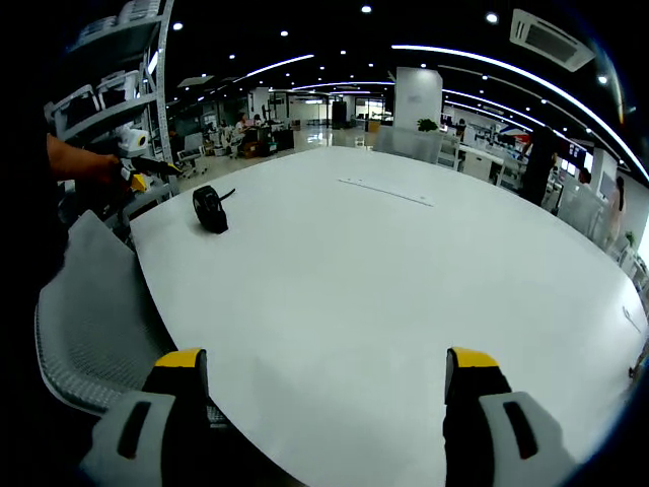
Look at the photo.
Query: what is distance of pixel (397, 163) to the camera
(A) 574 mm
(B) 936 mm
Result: B
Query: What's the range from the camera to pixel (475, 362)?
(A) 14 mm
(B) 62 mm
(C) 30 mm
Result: B
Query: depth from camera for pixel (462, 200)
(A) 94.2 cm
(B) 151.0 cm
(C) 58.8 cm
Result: C
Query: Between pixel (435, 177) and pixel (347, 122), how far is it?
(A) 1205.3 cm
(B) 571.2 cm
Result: B
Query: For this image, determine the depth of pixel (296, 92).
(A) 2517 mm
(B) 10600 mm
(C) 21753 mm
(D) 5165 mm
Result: D
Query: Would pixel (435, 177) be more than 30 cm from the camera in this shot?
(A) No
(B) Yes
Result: B
